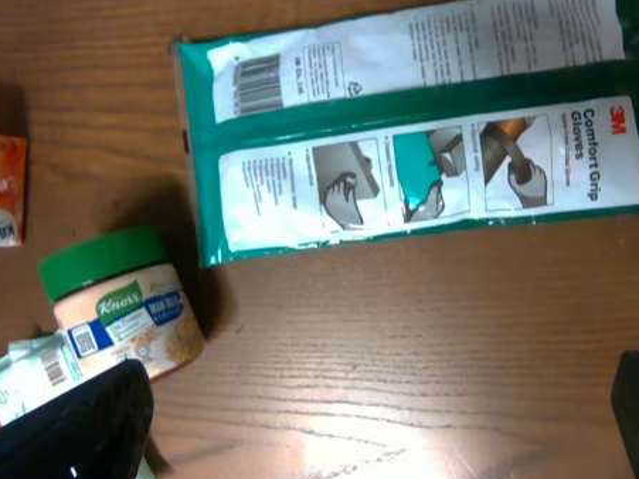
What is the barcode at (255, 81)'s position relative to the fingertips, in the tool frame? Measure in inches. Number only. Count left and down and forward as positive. [2.8, -1.5, 8.5]
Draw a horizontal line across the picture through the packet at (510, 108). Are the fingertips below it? yes
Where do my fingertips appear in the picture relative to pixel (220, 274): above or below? below
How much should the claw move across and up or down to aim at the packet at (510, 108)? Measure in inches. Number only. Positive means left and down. [-3.0, -1.0]
